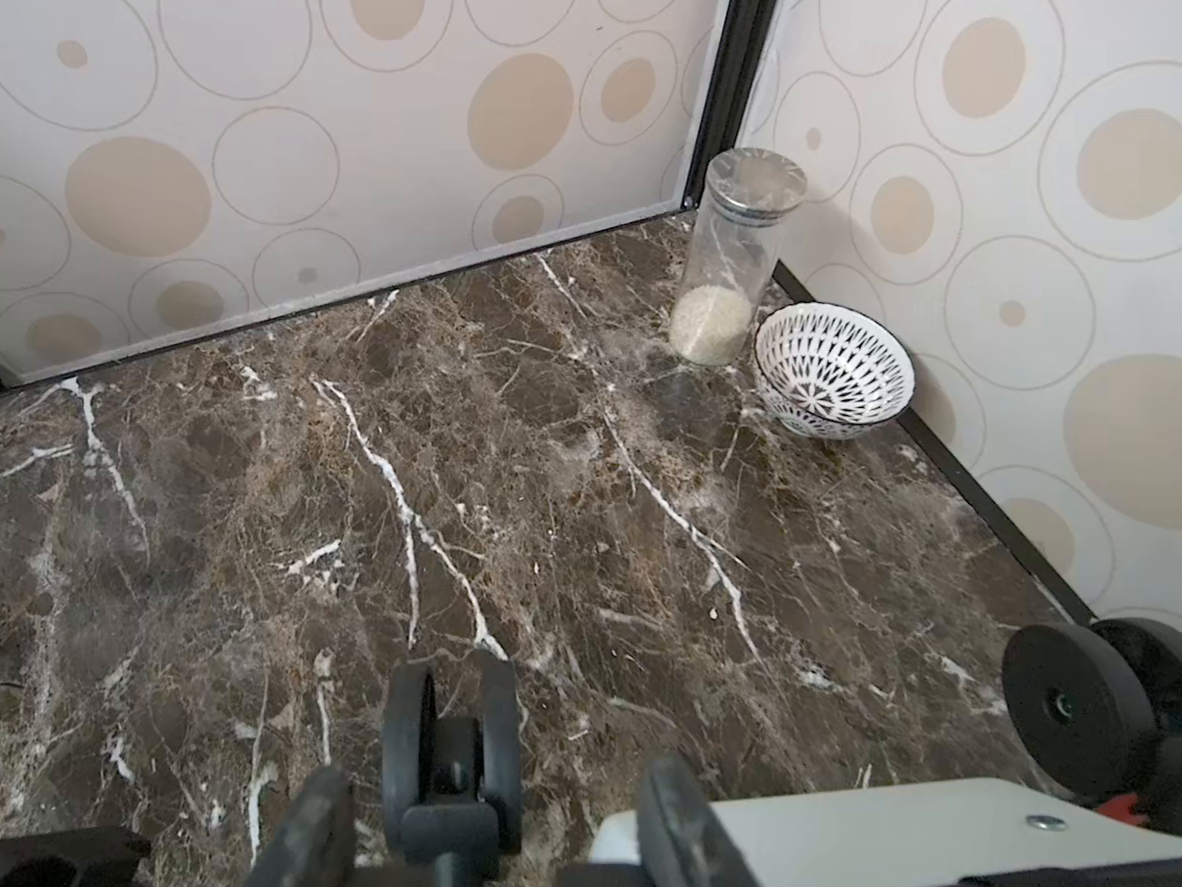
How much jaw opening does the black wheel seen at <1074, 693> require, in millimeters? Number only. 49
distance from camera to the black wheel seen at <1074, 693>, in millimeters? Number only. 245
